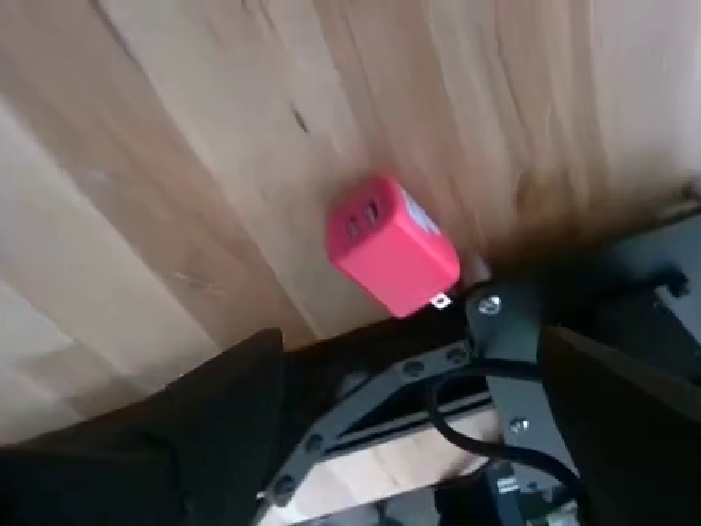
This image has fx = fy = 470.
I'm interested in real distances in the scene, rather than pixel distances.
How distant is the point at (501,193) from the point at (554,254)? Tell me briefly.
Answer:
The distance is about 4.9 centimeters.
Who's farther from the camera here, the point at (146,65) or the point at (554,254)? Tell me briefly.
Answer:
The point at (554,254) is farther.
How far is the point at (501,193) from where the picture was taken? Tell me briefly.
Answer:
Looks like 19.4 centimeters.
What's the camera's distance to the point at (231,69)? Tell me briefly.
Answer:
15.2 centimeters.
